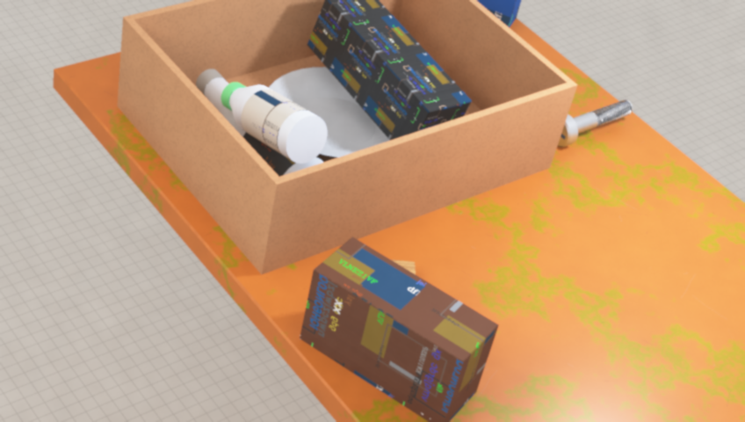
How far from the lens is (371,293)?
4.072ft

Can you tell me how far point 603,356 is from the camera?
1367 mm

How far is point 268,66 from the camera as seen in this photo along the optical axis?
1.630 m

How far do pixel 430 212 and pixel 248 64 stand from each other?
29.7cm

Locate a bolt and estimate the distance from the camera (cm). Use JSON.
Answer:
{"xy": [593, 120], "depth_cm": 162.8}

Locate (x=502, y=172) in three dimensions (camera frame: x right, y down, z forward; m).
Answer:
(0.146, -0.043, 1.528)

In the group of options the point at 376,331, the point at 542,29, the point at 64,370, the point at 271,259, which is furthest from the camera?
the point at 542,29

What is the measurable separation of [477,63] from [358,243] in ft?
1.368

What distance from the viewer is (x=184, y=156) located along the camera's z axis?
4.704ft

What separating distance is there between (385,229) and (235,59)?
0.294 meters

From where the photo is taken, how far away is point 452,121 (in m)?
1.416

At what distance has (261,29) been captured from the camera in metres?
1.583

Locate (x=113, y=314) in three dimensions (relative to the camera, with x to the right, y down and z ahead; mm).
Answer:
(-445, 178, 2350)

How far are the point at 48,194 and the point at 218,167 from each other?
1.252 m

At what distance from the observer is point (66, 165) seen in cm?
261.7

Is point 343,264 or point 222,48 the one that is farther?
point 222,48

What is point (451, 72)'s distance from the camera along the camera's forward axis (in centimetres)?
166.9

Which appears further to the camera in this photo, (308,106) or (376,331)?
(308,106)
